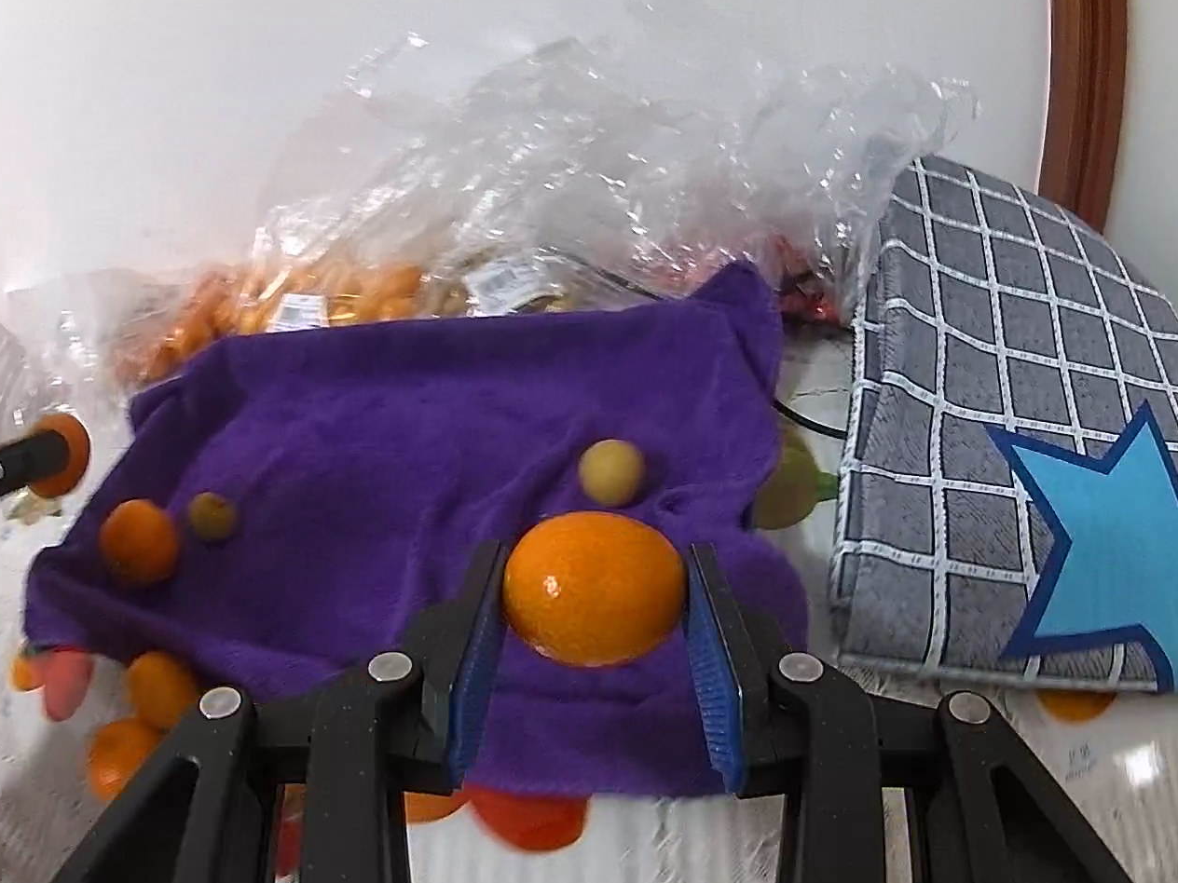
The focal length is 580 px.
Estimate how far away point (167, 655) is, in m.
0.17
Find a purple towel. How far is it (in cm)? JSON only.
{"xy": [398, 414], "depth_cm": 30.8}
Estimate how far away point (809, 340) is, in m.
0.33
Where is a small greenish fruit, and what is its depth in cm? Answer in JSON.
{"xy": [213, 516], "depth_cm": 23.5}
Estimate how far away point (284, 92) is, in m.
0.36
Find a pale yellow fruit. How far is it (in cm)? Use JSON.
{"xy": [612, 471], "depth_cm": 23.1}
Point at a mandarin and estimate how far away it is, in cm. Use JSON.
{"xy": [139, 541], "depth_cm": 20.4}
